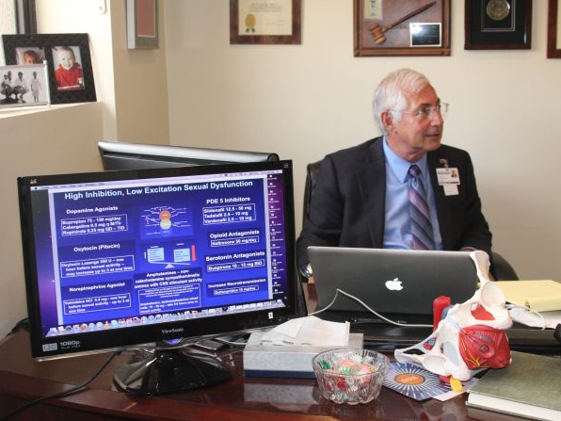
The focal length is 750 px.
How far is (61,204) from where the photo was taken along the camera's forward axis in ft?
4.79

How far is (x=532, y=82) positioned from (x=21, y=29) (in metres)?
2.19

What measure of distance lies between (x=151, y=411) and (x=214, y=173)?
49 cm

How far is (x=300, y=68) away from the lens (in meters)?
3.49

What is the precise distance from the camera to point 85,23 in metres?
2.79

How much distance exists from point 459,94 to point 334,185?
113 centimetres

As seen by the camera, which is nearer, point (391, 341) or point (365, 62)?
point (391, 341)

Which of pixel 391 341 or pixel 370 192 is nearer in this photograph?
pixel 391 341

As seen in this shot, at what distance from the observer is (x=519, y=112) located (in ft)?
11.2

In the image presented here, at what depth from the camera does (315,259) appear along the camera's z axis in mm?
1790

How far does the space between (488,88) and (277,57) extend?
3.21ft

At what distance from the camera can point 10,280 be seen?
2.11m

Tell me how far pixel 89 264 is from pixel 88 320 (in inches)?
4.4

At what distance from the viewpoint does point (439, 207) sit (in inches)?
102

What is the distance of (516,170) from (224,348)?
2.19 meters

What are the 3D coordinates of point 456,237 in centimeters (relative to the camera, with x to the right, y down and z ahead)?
(62, 10, 263)

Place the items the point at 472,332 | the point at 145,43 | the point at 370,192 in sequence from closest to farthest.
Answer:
1. the point at 472,332
2. the point at 370,192
3. the point at 145,43

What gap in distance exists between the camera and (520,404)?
1.35 metres

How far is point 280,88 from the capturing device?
352 centimetres

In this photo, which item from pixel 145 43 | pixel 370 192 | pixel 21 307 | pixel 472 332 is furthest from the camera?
pixel 145 43

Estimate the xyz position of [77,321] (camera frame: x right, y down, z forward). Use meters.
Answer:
(-0.40, 0.22, 1.48)

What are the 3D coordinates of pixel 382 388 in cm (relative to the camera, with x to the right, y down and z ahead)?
(20, 35, 148)

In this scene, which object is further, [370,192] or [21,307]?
[370,192]
